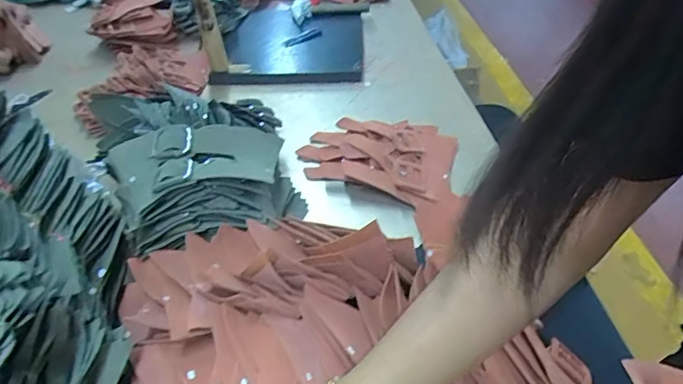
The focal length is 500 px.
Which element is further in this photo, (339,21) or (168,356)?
(339,21)

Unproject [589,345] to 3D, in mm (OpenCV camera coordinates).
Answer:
(241, 149, 486)

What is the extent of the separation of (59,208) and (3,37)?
0.72 m

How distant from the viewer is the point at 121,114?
76.1 centimetres

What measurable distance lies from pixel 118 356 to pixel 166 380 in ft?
0.16

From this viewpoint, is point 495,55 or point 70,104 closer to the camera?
point 70,104

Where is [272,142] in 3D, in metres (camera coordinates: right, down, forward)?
(-0.090, -0.066, 0.660)

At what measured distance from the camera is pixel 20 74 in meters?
1.01

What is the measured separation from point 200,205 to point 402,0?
2.971ft

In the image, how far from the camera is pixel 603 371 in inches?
18.50

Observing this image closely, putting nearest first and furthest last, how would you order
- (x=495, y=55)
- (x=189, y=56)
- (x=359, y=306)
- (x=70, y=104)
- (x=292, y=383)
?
(x=292, y=383) → (x=359, y=306) → (x=70, y=104) → (x=189, y=56) → (x=495, y=55)

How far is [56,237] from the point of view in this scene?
488 mm

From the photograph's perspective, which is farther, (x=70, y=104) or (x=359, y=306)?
(x=70, y=104)

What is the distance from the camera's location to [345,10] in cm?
120.4

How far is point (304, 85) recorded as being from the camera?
99.4cm

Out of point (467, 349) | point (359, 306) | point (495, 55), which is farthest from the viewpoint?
point (495, 55)

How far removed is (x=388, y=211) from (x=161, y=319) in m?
0.34

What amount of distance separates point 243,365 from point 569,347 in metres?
0.31

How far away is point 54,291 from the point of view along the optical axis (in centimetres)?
41.7

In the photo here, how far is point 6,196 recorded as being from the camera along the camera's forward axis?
440 millimetres

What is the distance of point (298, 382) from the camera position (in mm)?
453

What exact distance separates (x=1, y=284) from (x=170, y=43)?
87.2 centimetres

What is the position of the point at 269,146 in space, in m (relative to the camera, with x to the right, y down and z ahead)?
(-0.093, -0.058, 0.647)
